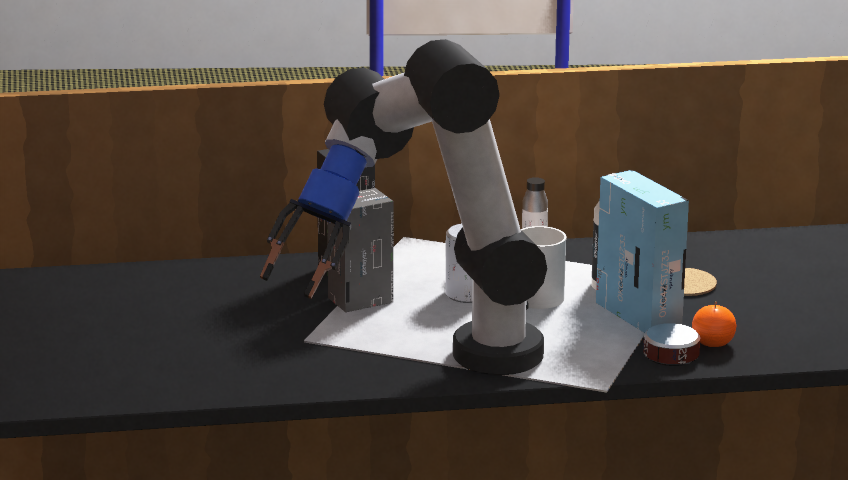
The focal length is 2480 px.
dist the box seen at 641,250 to the can seen at 671,344	0.5 ft
point 377,264 depth	12.8 ft
the box seen at 641,250 camera depth	12.5 ft
point 577,73 / point 353,260 distance	2.0 ft
camera-to-can seen at 671,344 distance	12.2 ft
point-to-point distance point 325,409–point 469,361	0.8 ft
distance between point 377,264 and point 816,478	3.8 ft
farther target (point 325,409, point 816,478)	point 816,478
